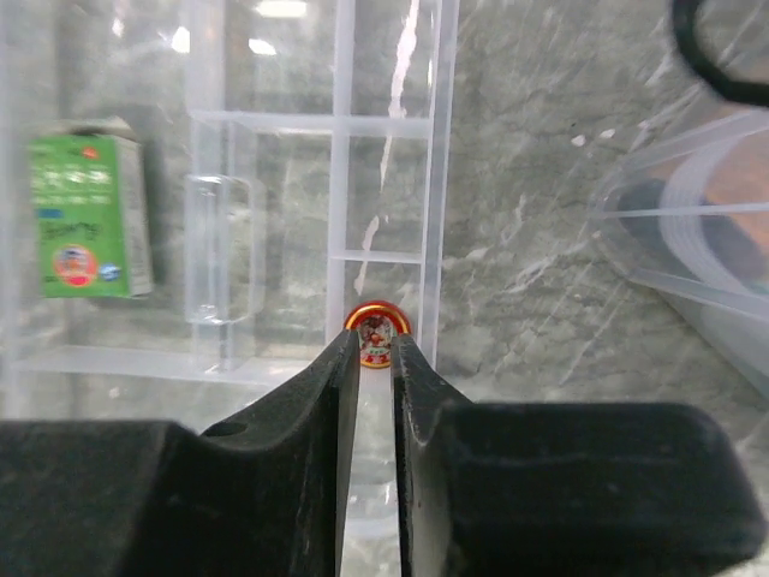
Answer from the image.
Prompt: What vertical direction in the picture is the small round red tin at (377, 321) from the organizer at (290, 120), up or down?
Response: down

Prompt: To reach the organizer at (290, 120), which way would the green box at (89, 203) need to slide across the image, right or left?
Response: right

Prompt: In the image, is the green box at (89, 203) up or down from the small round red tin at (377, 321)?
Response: up

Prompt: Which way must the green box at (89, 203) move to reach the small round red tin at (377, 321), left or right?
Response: right

